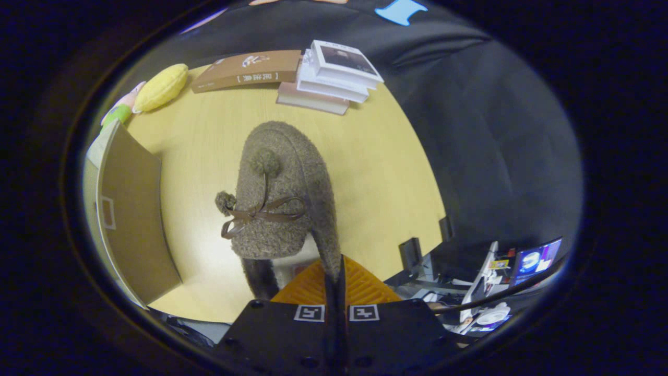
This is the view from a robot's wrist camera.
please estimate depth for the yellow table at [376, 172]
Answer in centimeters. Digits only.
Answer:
36.7
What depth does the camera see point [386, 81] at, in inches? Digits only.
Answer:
29.1
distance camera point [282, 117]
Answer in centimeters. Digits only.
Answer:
31.5
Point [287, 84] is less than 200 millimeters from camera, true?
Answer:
nope
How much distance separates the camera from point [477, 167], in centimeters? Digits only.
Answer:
64.3
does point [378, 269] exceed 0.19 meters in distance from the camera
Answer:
yep
